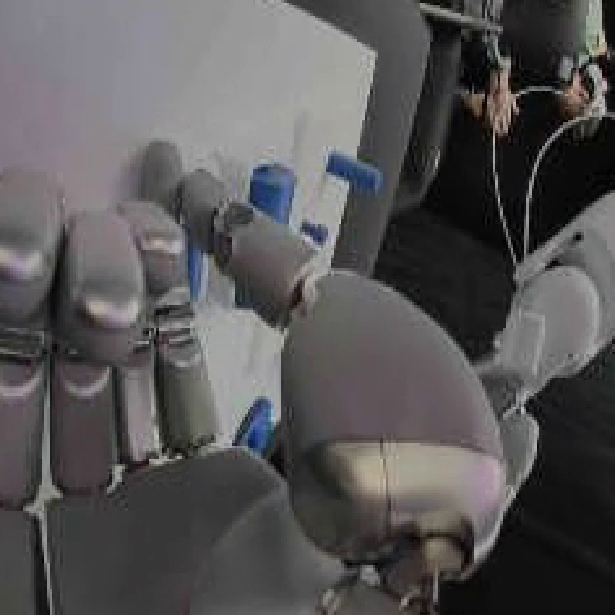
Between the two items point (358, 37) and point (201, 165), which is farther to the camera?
point (358, 37)

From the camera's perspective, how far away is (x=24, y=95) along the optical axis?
6.4 cm

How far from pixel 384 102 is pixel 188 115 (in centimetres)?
34.6

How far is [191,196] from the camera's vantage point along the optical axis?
4.97 inches

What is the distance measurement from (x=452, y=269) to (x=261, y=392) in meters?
2.259

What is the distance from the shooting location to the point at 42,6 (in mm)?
57

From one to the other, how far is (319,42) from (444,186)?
333.7 cm

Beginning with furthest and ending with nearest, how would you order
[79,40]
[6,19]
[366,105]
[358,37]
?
[366,105] > [358,37] > [79,40] > [6,19]

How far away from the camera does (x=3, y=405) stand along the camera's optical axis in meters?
0.057

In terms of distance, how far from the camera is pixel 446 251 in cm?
255.3

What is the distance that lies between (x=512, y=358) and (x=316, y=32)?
11.31 inches

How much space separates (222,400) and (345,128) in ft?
0.691

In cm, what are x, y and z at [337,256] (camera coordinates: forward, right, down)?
(44.6, 3.9, -5.1)

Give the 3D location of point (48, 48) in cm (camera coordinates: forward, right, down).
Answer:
(6.4, -6.7, -5.6)

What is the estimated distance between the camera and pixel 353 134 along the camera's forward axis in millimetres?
321

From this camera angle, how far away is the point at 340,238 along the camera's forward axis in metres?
0.428

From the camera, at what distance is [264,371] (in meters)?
0.328

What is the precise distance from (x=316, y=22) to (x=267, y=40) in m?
0.057

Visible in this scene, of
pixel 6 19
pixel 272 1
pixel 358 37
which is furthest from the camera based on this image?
pixel 358 37

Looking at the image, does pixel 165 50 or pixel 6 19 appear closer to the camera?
pixel 6 19

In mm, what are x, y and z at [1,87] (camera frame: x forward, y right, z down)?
(57, -76, -44)

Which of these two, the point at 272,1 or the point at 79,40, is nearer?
the point at 79,40

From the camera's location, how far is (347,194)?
38.8cm
